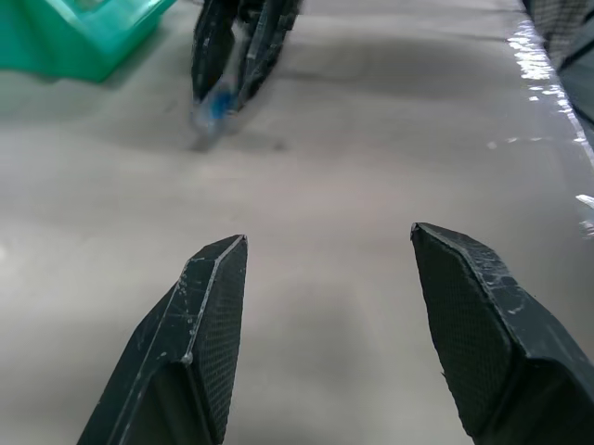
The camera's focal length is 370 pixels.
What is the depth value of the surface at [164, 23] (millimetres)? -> ~310 millimetres
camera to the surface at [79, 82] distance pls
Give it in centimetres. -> ~26.0 centimetres
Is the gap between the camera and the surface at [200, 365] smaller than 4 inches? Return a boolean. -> true
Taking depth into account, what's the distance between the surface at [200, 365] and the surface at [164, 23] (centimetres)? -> ~33.1 centimetres
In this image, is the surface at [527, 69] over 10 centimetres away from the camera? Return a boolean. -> true
